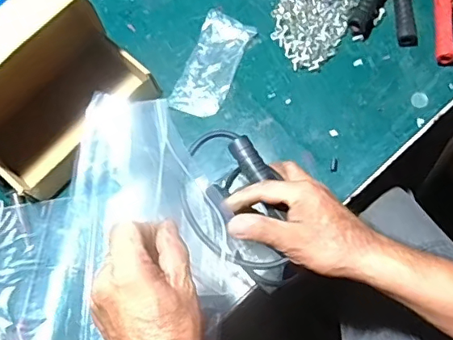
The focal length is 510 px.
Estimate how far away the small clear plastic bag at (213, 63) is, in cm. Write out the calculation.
Edge pixels: (234, 19), (188, 114)
Physical span ≈ 13.5 cm
Span in pixels = √((234 − 188)² + (114 − 19)²) = 106 px
Distance from the camera = focal length × physical span ÷ span in pixels = 510 × 13.5 ÷ 106 = 65.0 cm
